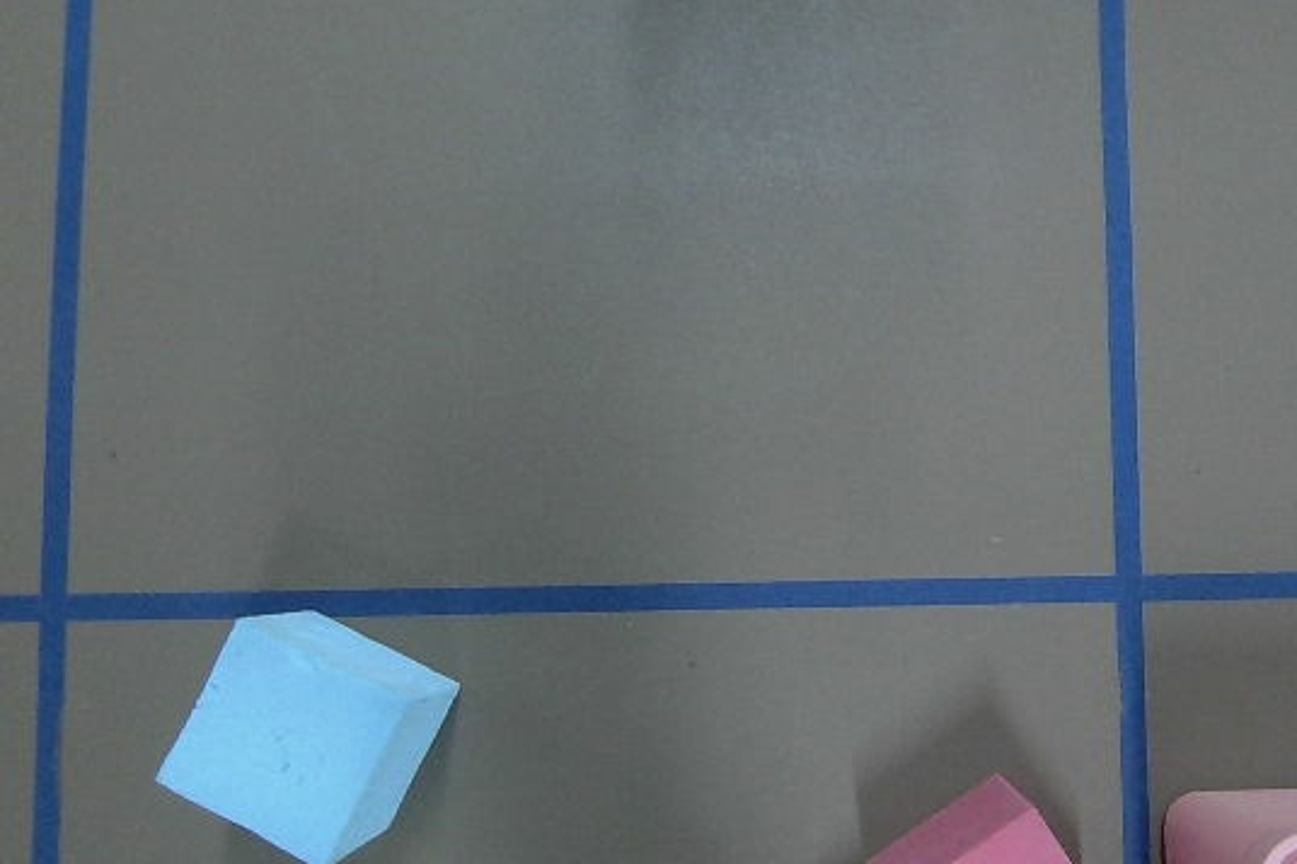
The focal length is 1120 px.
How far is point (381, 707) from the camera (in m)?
0.356
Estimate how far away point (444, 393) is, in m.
0.422
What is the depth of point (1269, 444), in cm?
42.1
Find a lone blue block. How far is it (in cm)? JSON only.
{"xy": [308, 734], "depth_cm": 35.6}
